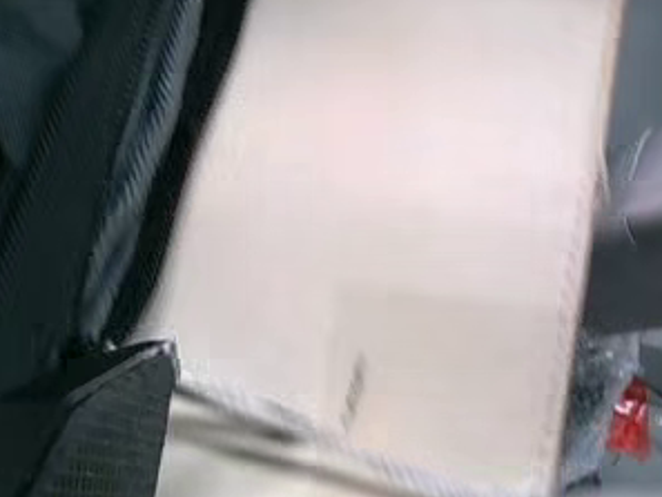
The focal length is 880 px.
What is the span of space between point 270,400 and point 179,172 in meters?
0.05

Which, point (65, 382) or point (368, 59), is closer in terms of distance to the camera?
point (65, 382)

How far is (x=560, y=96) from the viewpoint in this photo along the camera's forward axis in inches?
6.41

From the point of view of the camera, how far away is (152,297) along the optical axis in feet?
0.45

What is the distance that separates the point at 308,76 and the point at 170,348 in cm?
7.9

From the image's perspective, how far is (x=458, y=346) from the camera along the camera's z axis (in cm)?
13.3

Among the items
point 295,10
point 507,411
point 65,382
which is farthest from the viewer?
point 295,10

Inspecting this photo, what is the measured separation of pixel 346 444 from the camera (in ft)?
0.41

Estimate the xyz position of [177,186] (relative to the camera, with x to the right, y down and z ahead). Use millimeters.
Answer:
(-26, -10, 151)

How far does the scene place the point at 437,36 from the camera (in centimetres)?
17.2

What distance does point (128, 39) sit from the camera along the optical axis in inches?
5.95

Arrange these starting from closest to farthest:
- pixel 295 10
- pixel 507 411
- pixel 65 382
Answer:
pixel 65 382
pixel 507 411
pixel 295 10

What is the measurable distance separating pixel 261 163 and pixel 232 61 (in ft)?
0.09

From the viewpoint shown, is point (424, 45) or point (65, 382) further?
point (424, 45)

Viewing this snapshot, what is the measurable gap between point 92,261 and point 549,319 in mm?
70

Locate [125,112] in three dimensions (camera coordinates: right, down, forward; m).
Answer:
(-0.033, -0.022, 0.146)

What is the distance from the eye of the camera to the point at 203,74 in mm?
167

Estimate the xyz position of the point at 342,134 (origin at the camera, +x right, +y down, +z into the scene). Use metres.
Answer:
(0.002, -0.020, 0.157)

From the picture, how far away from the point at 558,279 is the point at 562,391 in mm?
19

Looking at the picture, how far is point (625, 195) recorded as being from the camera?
408mm

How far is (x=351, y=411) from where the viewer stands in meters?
0.13

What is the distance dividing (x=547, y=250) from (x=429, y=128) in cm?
3.2
